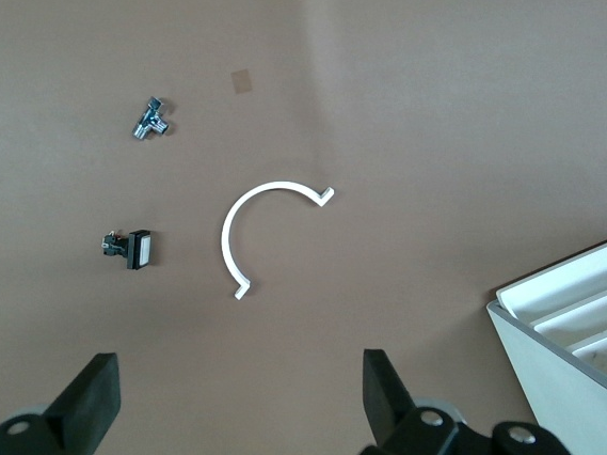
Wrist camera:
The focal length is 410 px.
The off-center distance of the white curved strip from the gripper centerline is 8.1 centimetres right.
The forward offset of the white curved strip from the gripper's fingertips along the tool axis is 40.3 centimetres.
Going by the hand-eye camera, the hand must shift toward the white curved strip up.
